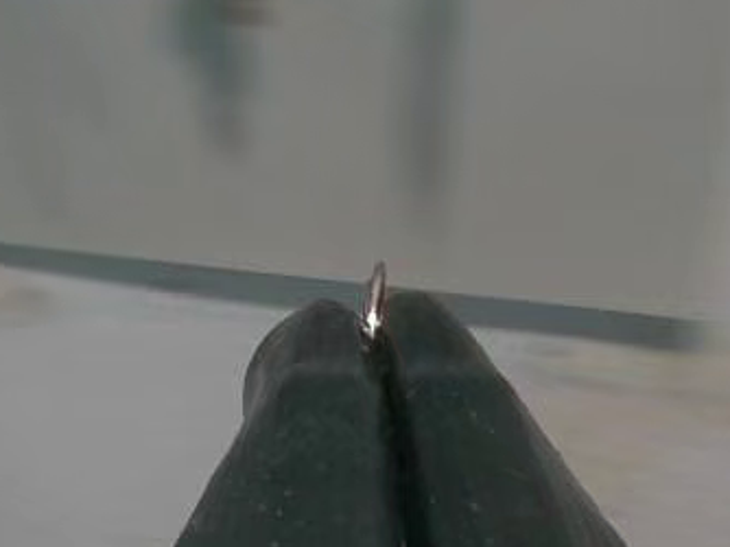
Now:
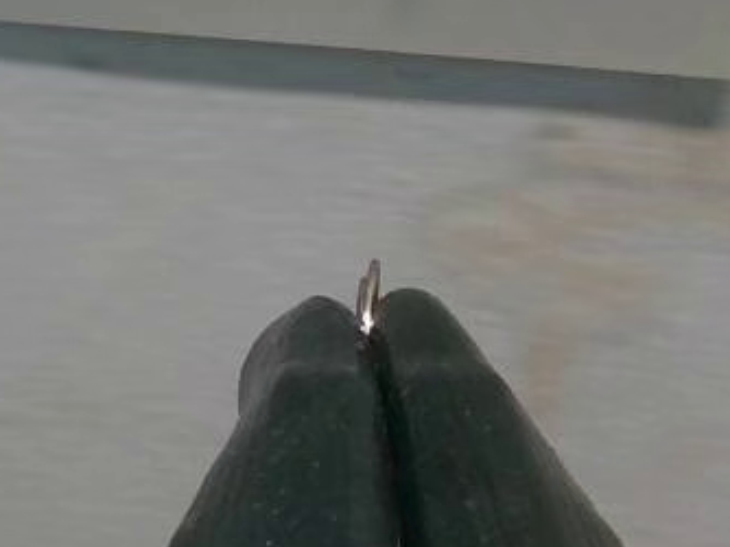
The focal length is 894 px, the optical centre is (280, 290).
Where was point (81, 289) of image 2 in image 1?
hidden
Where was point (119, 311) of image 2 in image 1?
hidden
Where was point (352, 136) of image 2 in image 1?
hidden
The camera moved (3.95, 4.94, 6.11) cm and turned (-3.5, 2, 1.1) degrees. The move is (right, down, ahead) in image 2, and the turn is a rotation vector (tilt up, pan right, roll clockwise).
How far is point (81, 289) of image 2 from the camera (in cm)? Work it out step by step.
Same point in image 1: hidden, so can't triangulate
Depth ≈ 24.9 cm
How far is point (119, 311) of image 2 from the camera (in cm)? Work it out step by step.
Same point in image 1: hidden, so can't triangulate
Depth ≈ 24.9 cm
